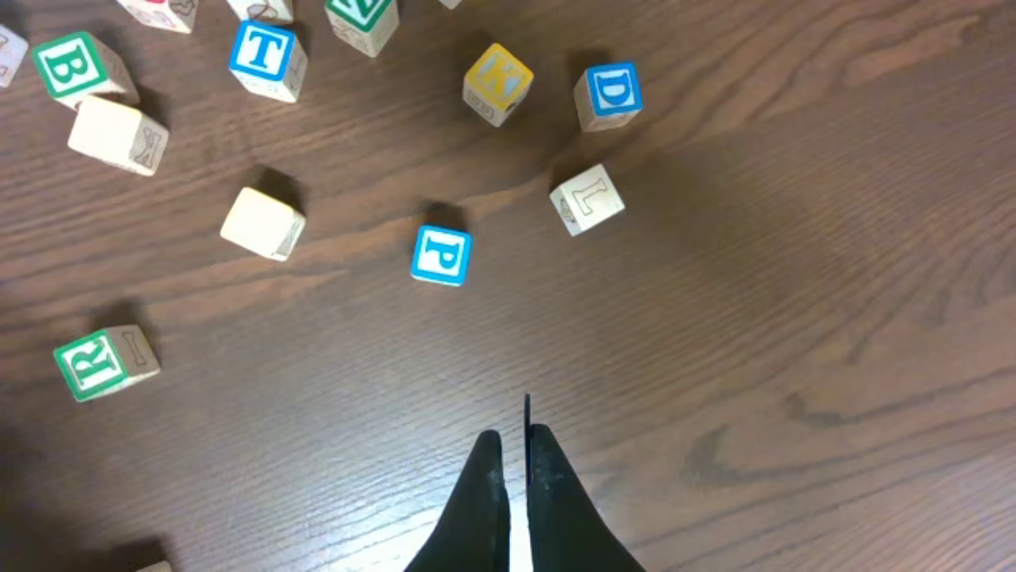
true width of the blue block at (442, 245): 3 centimetres
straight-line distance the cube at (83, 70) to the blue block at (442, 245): 21 centimetres
